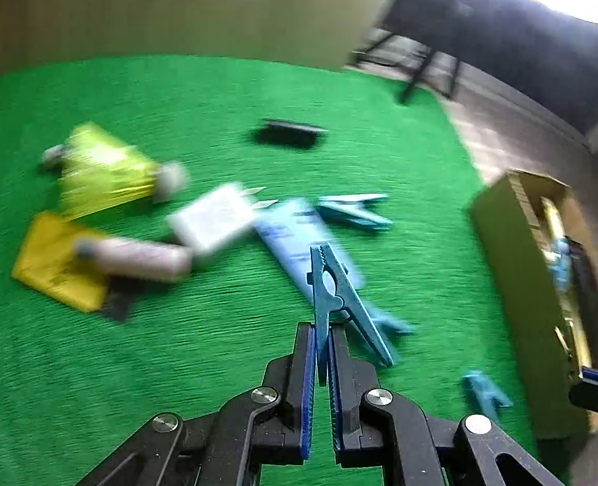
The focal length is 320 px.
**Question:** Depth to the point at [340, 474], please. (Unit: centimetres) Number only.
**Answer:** 15.6

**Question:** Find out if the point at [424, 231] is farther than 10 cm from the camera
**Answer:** yes

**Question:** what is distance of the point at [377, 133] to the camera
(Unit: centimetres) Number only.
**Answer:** 30.4

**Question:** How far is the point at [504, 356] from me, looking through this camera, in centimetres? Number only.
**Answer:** 22.7

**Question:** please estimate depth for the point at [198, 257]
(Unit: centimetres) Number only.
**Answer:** 18.1

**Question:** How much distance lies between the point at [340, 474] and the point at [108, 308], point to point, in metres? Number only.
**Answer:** 0.174

